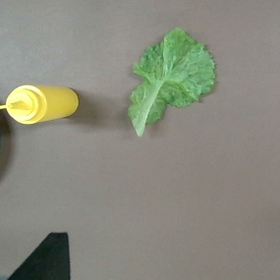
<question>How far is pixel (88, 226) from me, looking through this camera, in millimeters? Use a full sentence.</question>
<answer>The distance between the lens and pixel (88, 226) is 647 millimeters.</answer>
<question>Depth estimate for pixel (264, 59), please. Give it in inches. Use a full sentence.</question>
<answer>From the lens, pixel (264, 59) is about 22.7 inches away.</answer>
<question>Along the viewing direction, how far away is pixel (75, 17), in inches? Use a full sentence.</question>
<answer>The z-distance from the camera to pixel (75, 17) is 24.1 inches.</answer>
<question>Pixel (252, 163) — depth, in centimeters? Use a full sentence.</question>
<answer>Seen from the camera, pixel (252, 163) lies at a depth of 59.7 centimeters.</answer>
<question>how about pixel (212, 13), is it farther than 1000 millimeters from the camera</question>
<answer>No.</answer>
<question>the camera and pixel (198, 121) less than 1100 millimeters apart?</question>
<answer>Yes.</answer>
